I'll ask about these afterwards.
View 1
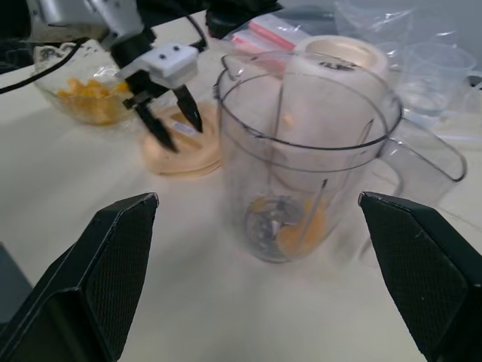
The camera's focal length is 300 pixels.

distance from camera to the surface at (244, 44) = 0.616 m
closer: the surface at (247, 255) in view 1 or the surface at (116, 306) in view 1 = The surface at (116, 306) in view 1
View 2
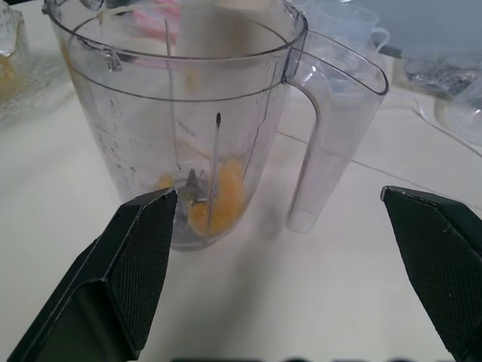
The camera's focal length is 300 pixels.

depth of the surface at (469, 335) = 0.064 m
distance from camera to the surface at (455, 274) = 0.067 m
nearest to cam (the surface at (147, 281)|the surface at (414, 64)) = The surface at (147, 281)
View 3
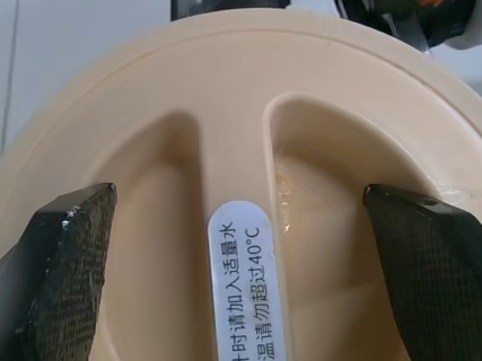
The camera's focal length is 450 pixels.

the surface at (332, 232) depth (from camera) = 0.107 m
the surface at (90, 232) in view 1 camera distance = 0.069 m
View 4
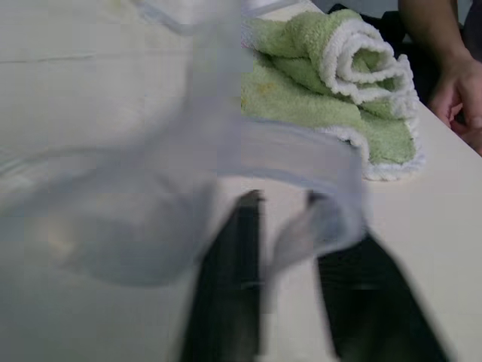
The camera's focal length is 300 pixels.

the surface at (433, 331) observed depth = 0.057 m
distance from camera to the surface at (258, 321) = 0.065 m
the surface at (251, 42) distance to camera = 0.232 m
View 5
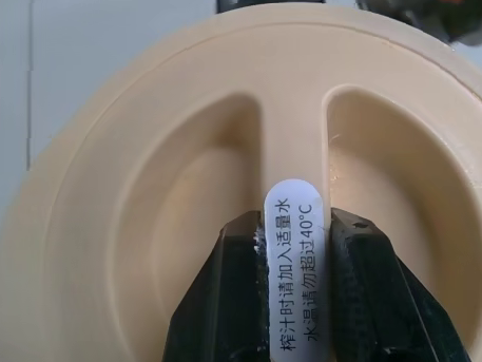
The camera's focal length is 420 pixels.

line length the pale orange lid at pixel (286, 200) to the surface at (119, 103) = 0.053 m
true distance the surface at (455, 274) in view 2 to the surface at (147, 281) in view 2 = 0.072 m
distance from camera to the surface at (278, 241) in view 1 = 0.311 m
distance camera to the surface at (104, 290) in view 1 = 0.062 m
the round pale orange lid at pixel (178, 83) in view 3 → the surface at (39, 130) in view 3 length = 0.036 m
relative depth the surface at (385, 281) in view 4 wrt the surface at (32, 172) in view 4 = -0.086 m
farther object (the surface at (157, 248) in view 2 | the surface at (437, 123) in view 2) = The surface at (437, 123) in view 2
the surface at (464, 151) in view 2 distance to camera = 0.407 m
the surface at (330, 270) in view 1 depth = 0.302 m
